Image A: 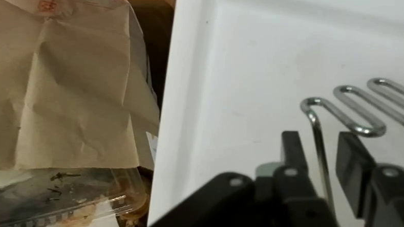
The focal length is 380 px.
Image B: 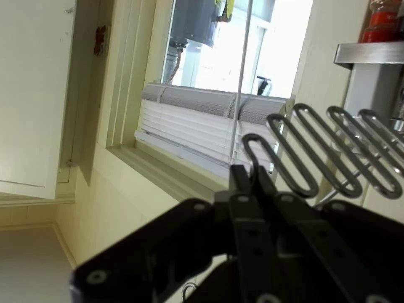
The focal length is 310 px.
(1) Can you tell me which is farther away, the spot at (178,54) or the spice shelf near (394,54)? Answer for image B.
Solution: The spot at (178,54)
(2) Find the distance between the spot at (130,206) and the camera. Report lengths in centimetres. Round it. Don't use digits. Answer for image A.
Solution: Fifty-one centimetres
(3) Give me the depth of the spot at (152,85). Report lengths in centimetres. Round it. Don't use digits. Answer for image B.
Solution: One hundred seventeen centimetres
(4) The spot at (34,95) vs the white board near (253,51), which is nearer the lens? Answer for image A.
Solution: The white board near (253,51)
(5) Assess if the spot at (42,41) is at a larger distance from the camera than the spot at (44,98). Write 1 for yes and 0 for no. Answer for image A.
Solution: 1
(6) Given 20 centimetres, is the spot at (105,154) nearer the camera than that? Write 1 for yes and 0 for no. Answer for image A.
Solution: 0
